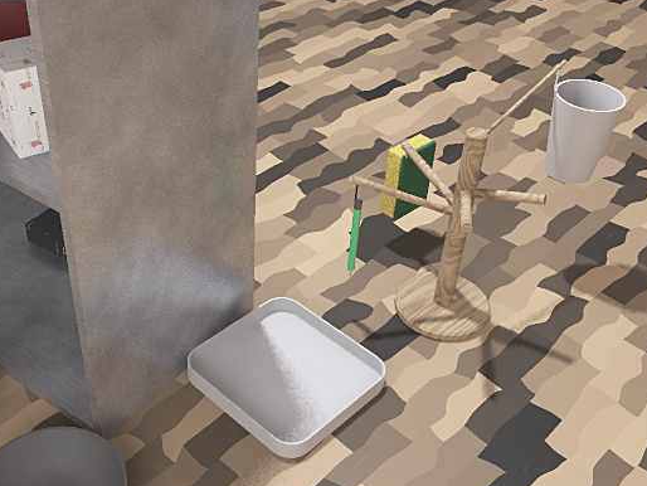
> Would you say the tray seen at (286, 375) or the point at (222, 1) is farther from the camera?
The tray seen at (286, 375).
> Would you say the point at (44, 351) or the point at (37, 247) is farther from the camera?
The point at (37, 247).
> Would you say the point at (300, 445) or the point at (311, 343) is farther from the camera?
The point at (311, 343).
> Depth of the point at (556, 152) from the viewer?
106.9 cm.
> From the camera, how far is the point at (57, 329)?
103.2 cm.
